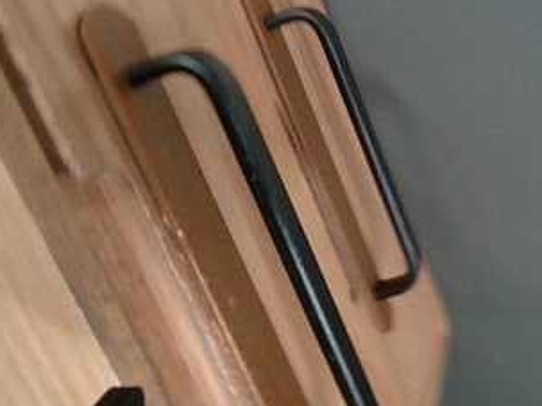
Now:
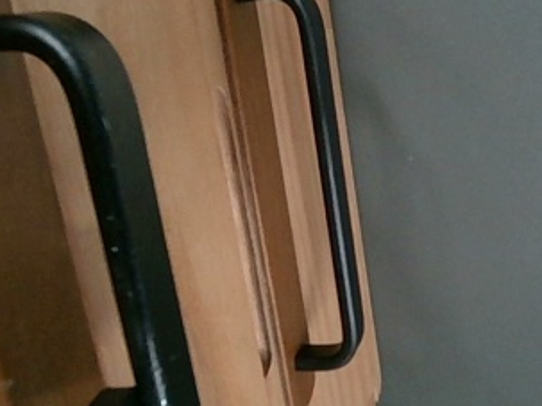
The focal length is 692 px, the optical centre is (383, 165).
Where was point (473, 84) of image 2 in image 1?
[460, 55]
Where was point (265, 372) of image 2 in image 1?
[354, 302]
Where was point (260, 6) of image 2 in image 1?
[284, 30]
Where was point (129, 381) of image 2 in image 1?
[275, 292]
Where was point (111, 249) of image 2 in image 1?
[261, 181]
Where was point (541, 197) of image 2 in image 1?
[538, 132]
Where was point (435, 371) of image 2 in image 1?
[489, 299]
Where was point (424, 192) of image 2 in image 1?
[443, 152]
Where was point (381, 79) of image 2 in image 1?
[386, 70]
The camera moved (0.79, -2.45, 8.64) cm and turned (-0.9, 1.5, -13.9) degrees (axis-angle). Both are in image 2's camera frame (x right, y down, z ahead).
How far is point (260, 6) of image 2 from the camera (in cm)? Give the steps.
Match in image 1: (284, 30)
Lens distortion: small
Corrected for the turn = (284, 30) rotated by (0.9, -1.5, 13.9) degrees = (302, -4)
Disparity in x = 302 - 260 = 42 px
Pixels from centre = 302 - 383 = -81 px
Depth = (focal length * move right - pixels from centre * move ahead) / disparity = (692 * 0.79 - (-81) * 8.64) / 42 = (546.68 - (-699.84)) / 42 = 1246.52 / 42 = 29.7 cm
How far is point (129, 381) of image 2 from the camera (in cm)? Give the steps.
Match in image 1: (275, 292)
Lens distortion: small
Corrected for the turn = (275, 292) rotated by (0.9, -1.5, 13.9) degrees = (231, 250)
Disparity in y = 250 - 381 = -131 px
Pixels from centre = 250 - 165 = 85 px
Depth = (focal length * move down - pixels from centre * move ahead) / disparity = (692 * (-2.45) - 85 * 8.64) / (-131) = (-1695.4 - 734.4) / (-131) = -2429.8 / (-131) = 18.5 cm
